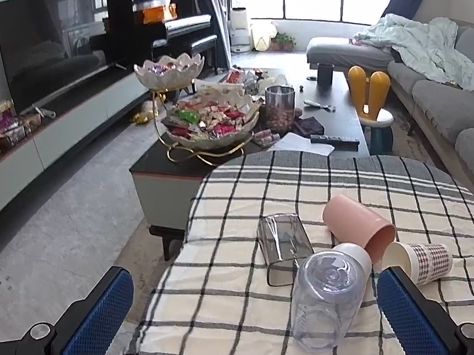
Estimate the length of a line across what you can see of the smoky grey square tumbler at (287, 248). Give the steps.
Physical span ≈ 6.6 cm
Endpoints: (262, 254), (310, 243)
Span in pixels = √((310 − 262)² + (254 − 243)²) = 49 px
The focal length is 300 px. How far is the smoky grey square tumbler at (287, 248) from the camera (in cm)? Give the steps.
Depth = focal length × physical span ÷ span in pixels = 300 × 6.6 ÷ 49 = 40.4 cm
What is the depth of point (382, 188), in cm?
56.2
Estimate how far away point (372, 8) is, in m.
3.883
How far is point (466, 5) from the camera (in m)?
2.048
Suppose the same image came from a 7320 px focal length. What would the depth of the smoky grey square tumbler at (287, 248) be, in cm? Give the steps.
Depth = focal length × physical span ÷ span in pixels = 7320 × 6.6 ÷ 49 = 986.0 cm
